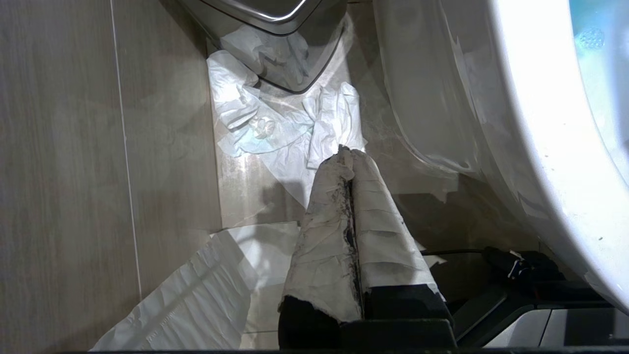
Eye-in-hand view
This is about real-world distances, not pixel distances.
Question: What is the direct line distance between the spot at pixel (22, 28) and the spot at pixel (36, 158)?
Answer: About 0.093 m.

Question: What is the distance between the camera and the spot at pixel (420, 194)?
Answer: About 0.620 m.

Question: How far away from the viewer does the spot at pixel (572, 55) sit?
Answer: About 0.182 m.

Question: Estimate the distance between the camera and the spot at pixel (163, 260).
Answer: About 0.408 m.

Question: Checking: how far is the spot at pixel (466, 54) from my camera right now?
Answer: About 0.229 m.

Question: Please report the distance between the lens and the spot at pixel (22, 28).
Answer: About 0.230 m.

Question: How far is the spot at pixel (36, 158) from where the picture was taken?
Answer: About 0.233 m.

